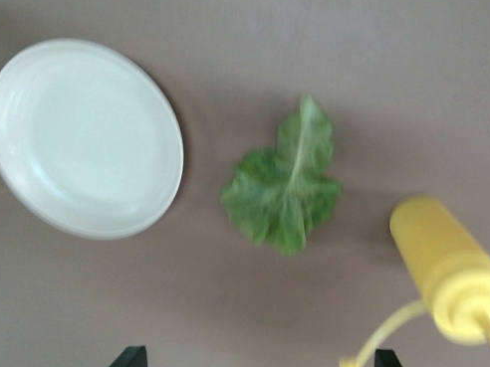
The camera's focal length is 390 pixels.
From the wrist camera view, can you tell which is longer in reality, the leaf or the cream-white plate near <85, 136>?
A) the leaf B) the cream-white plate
B
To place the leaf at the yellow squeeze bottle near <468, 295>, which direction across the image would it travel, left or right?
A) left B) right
B
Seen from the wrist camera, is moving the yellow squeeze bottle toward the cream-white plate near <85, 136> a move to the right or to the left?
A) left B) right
A
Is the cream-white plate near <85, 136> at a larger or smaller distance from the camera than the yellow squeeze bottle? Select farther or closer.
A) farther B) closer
A
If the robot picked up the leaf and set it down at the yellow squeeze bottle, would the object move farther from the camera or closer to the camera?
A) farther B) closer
B
